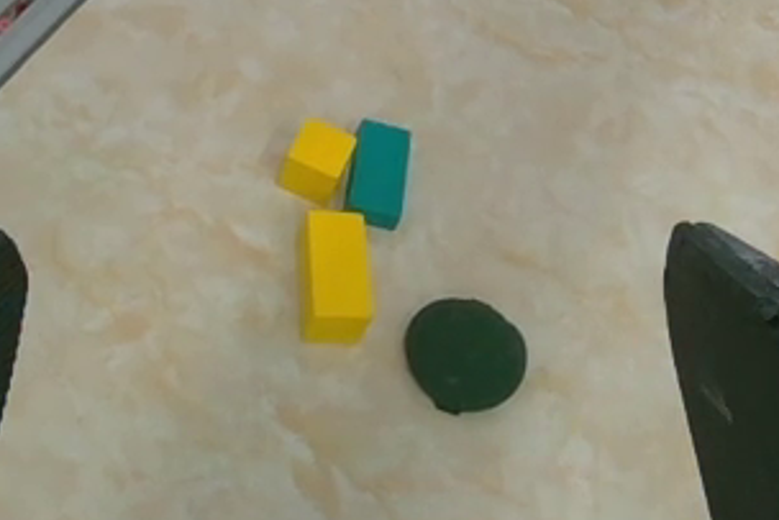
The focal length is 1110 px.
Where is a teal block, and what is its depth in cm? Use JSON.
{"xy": [375, 198], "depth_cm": 50.1}
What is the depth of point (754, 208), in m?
0.566
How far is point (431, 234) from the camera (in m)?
0.512
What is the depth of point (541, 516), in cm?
44.3
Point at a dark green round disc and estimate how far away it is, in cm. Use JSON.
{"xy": [465, 344], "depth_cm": 47.2}
